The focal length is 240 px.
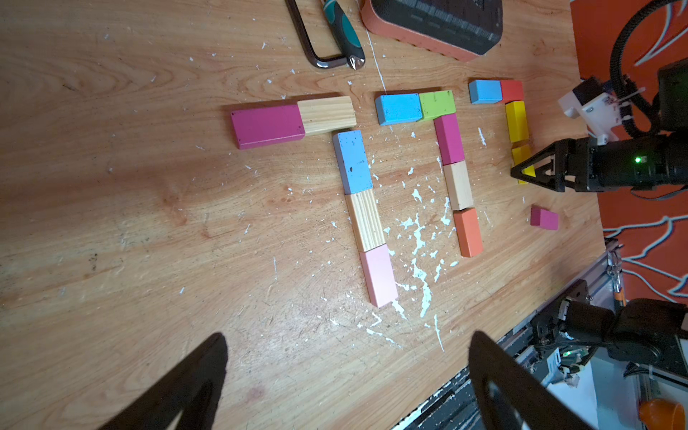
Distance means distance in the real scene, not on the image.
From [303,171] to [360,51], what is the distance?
13.4cm

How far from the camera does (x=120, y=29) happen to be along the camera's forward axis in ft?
0.598

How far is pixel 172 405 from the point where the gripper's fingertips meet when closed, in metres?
0.057

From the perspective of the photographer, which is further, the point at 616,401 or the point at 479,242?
the point at 616,401

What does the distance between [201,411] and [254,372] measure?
0.523ft

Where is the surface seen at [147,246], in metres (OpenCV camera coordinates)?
(-0.155, 0.028, 0.186)

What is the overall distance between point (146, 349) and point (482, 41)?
459mm

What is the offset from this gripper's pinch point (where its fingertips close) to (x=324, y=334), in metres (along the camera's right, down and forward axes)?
(-0.024, 0.071, 0.153)

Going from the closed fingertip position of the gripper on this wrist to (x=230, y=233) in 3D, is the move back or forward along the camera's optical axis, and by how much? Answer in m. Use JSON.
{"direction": "forward", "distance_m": 0.117}

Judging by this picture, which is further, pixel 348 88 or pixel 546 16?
pixel 546 16

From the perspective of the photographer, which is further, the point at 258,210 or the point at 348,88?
the point at 348,88

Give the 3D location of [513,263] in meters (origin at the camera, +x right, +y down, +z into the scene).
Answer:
(0.271, 0.086, 0.393)

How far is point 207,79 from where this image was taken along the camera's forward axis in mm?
208

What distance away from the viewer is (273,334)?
226 mm

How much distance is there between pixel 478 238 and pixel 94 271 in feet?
1.317

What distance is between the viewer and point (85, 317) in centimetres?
17.0

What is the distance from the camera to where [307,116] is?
9.17 inches

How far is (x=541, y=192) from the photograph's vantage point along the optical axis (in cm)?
43.9

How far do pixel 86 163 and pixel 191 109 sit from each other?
8.0 centimetres

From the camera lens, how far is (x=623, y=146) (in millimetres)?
311

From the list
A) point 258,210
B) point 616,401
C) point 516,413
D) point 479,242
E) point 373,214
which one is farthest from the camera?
point 616,401

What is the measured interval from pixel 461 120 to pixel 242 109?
0.296 m

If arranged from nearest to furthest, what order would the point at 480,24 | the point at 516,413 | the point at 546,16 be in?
1. the point at 516,413
2. the point at 480,24
3. the point at 546,16

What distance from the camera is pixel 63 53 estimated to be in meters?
0.168

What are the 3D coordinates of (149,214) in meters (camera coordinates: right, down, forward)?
(-0.154, 0.005, 0.187)

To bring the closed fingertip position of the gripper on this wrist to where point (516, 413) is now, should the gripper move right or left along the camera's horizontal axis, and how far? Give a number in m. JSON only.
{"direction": "right", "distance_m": 0.049}

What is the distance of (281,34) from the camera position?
237 mm
